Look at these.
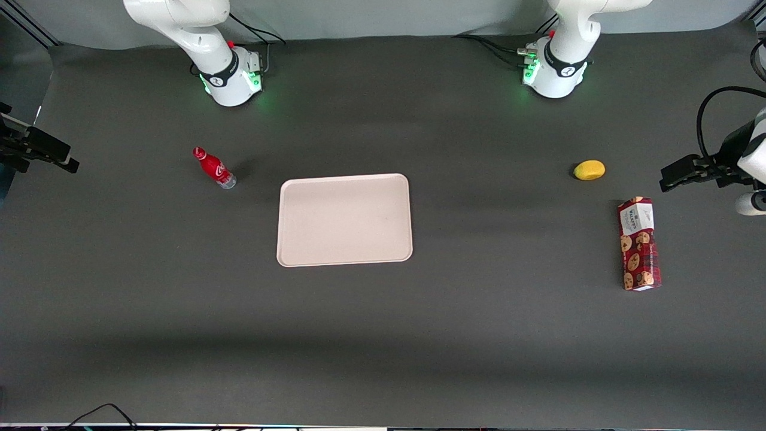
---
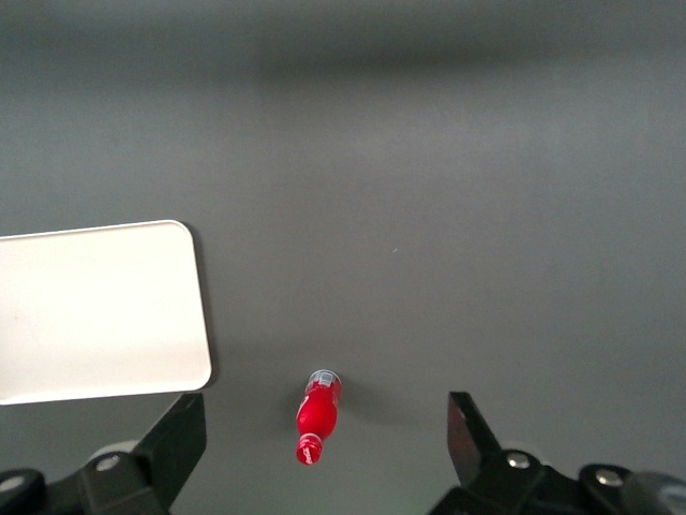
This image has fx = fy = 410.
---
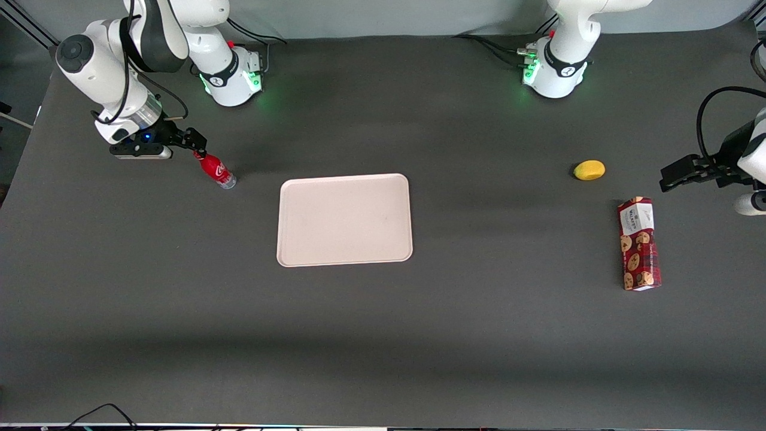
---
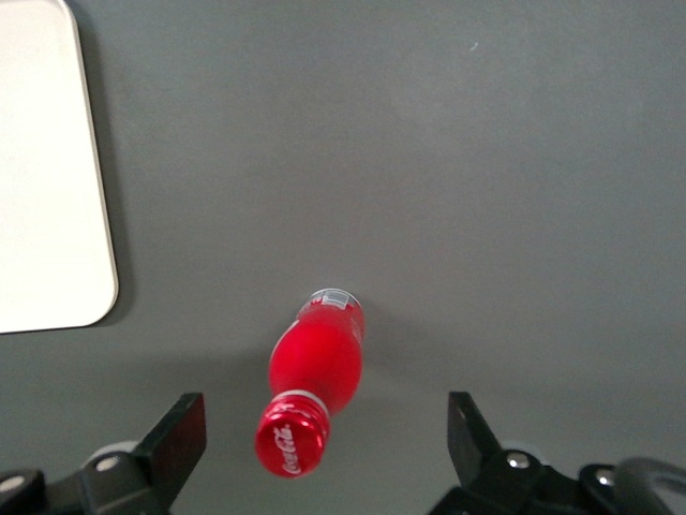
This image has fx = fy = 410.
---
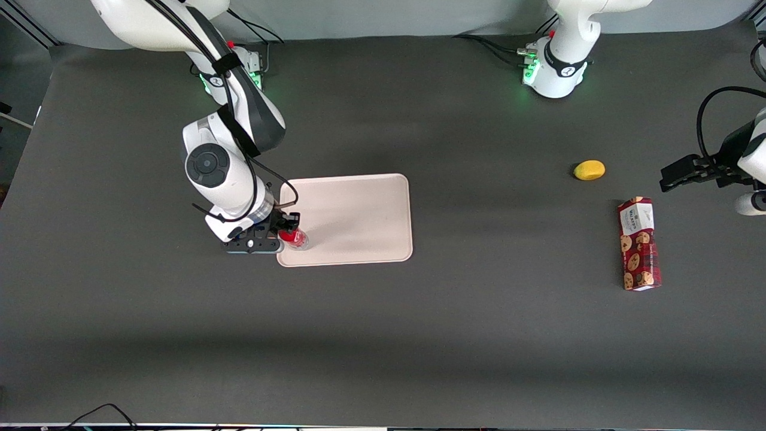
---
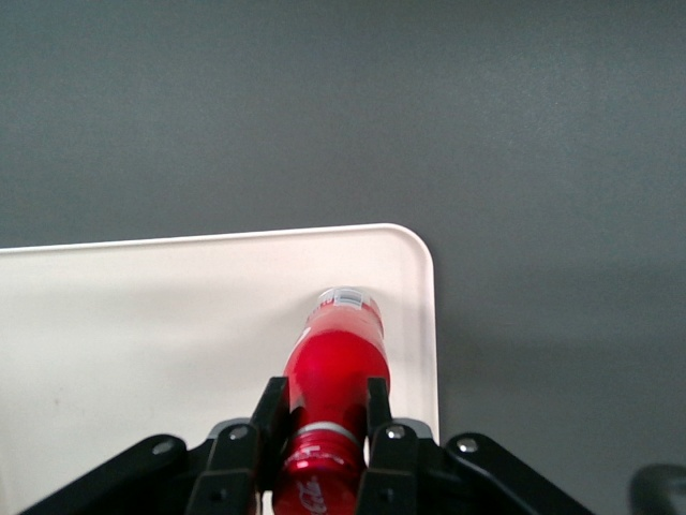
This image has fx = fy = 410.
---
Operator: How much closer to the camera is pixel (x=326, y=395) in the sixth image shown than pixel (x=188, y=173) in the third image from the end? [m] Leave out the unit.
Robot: 0.173
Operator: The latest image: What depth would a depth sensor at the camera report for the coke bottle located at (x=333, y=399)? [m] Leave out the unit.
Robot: 0.156
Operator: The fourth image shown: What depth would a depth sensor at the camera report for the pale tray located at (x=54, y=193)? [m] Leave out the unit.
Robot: 0.336
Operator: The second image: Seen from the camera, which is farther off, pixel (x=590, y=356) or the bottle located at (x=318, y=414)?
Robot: pixel (x=590, y=356)
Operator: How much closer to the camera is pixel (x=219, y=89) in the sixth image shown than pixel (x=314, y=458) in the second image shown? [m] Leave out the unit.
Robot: 0.171
